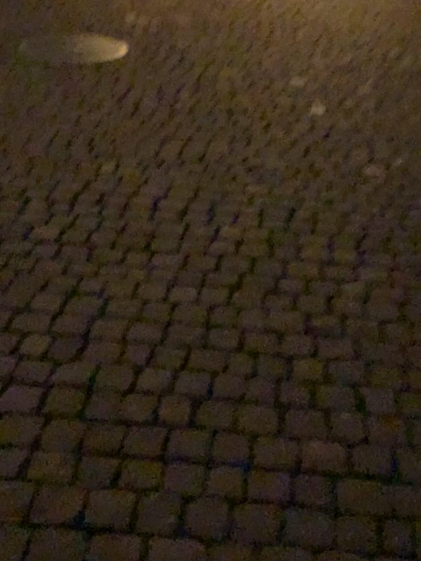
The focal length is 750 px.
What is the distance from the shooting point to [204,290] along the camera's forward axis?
7.82ft

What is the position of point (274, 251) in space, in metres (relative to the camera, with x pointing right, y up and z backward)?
(0.22, 0.10, -2.62)

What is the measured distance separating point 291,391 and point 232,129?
205cm

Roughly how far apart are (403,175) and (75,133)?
158 cm

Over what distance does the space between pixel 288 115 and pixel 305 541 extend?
8.95 feet

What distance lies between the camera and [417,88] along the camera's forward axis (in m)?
4.24

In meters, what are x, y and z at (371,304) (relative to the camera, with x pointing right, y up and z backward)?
(0.51, -0.07, -2.33)

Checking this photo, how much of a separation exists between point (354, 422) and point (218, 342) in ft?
1.52

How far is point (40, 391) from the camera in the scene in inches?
76.5

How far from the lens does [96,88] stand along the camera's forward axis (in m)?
4.28

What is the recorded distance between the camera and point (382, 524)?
1594 millimetres

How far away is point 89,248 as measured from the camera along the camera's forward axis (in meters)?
2.61

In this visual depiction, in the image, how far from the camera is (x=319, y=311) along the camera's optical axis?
2289 millimetres

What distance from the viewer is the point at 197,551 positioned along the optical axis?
1.52 metres

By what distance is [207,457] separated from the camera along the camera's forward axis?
68.8 inches

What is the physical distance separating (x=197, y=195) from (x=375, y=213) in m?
0.71

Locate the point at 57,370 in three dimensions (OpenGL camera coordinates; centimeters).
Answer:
(-41, -24, -201)
